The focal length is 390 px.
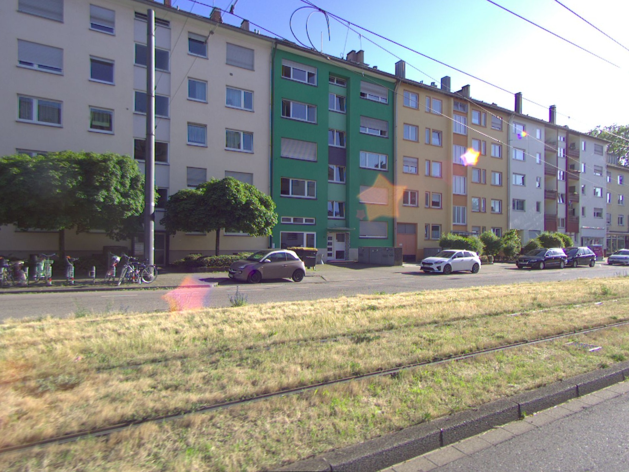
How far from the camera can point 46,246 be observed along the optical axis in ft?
68.1

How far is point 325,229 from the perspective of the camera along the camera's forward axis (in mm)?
30605

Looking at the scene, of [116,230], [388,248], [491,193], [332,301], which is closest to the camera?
[332,301]

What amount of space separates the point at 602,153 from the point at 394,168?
38.9m

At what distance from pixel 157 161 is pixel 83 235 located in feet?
19.5

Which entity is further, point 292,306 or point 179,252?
point 179,252

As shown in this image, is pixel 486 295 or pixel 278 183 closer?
pixel 486 295

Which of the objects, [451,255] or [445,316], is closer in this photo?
[445,316]

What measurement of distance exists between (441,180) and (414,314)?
32845 mm

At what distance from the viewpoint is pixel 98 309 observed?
898 cm

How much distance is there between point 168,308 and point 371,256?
22.7 metres

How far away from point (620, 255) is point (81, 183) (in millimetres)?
44064

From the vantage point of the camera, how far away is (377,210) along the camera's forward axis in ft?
109

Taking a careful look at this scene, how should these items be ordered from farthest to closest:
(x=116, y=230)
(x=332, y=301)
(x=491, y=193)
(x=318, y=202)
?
1. (x=491, y=193)
2. (x=318, y=202)
3. (x=116, y=230)
4. (x=332, y=301)

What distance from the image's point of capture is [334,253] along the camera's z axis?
31.5m

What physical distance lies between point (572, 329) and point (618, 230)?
66335 millimetres

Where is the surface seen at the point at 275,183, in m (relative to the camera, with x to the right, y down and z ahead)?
(-2.83, -3.70, 28.15)

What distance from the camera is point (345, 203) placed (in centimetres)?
3174

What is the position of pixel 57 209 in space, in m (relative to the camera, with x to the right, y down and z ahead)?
(-10.65, -1.05, 15.80)

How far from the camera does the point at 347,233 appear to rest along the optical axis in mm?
31612

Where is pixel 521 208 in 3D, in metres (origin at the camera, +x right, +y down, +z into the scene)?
(23.53, -3.00, 44.58)

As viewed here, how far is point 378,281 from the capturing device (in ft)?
55.1

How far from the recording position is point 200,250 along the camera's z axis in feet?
82.9
